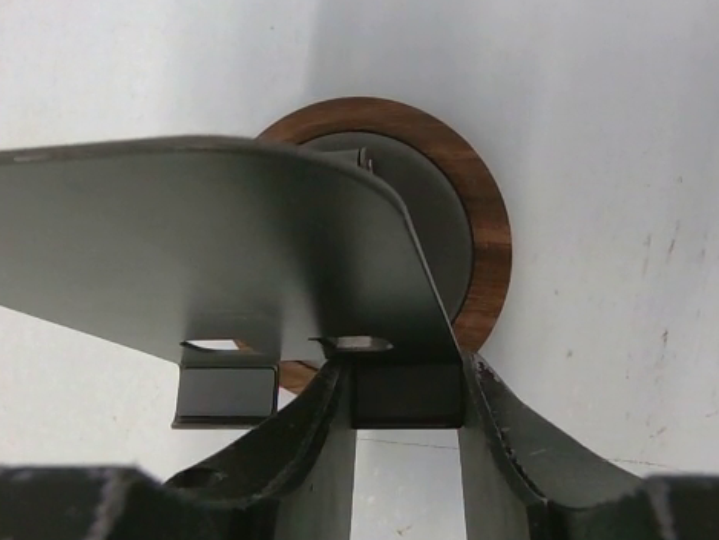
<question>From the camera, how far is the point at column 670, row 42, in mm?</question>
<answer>168 mm</answer>
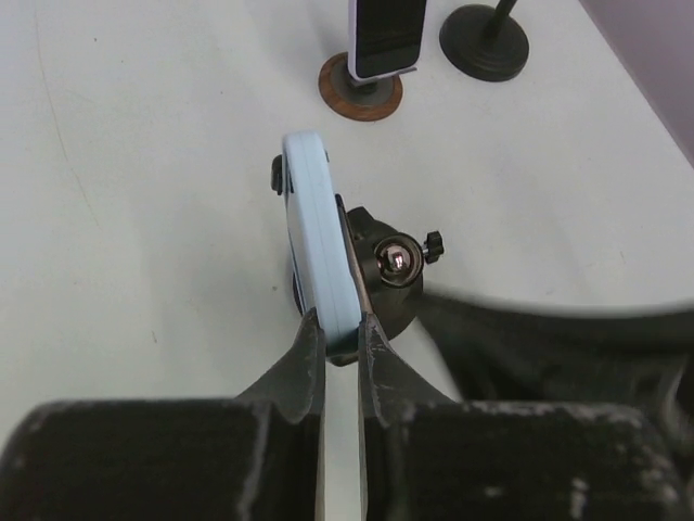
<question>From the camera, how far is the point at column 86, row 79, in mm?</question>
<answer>415 mm</answer>
